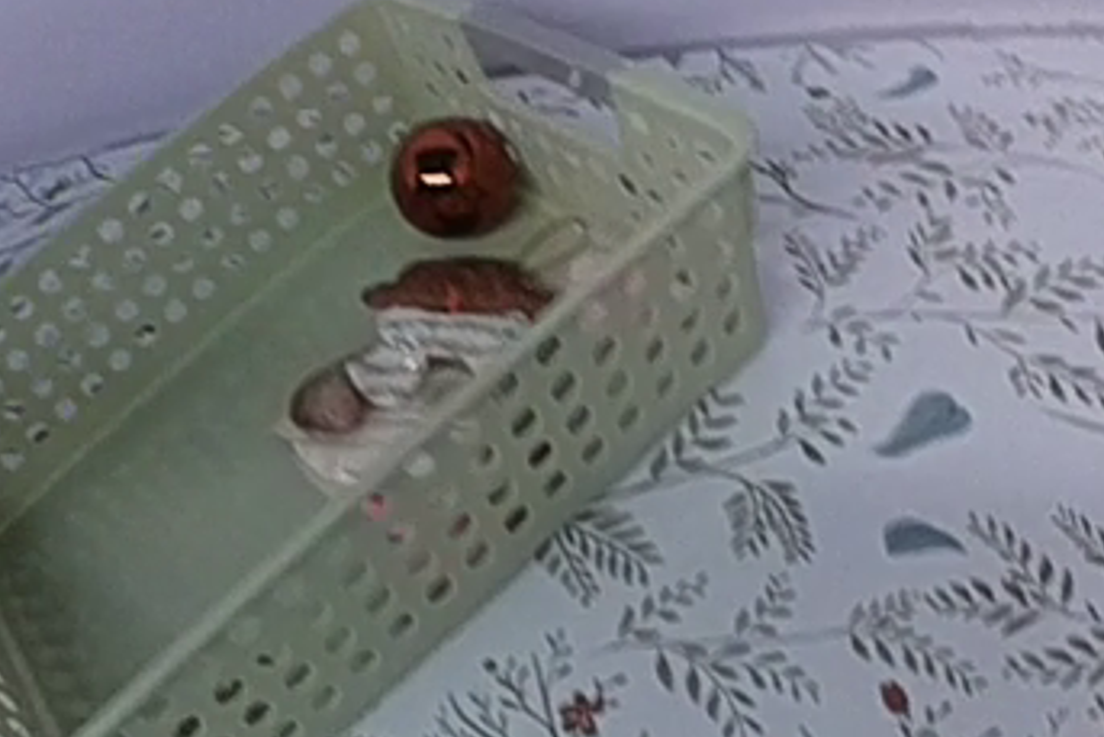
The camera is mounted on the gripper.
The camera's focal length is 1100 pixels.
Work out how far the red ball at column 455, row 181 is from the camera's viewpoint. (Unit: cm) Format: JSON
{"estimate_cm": 38.9}
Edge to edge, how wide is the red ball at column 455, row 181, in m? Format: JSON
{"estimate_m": 0.048}
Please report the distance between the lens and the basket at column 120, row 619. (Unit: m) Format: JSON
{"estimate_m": 0.375}
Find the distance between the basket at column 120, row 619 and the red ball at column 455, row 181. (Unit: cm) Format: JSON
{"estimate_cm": 19.9}
